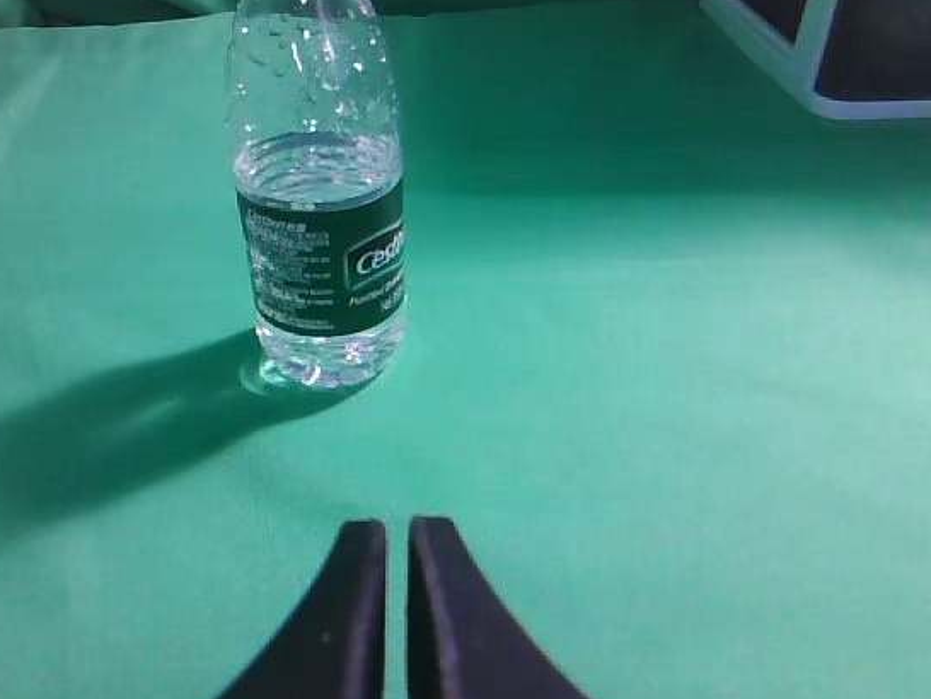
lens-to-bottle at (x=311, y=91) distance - 26.3 centimetres
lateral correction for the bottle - Left
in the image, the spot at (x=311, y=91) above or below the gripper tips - Above
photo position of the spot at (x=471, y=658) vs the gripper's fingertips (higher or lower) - Lower
